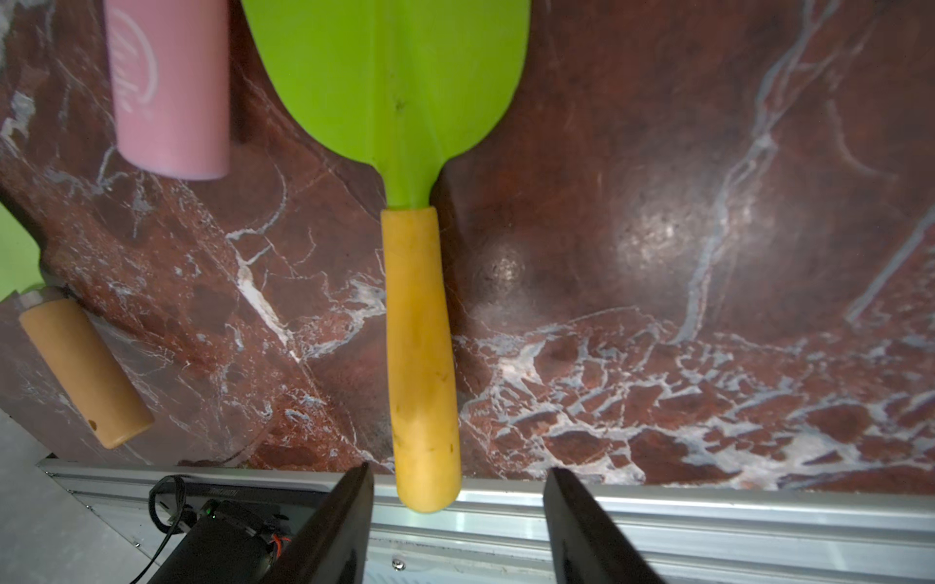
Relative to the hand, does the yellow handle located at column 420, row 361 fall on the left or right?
left
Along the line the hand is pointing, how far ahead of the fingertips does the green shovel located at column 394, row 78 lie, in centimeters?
4.0
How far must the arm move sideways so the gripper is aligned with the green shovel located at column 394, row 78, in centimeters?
left 1.8
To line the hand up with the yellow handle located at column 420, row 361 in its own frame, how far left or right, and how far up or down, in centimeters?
left 1.2, up 2.2
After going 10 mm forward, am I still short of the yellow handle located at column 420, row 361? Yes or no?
yes
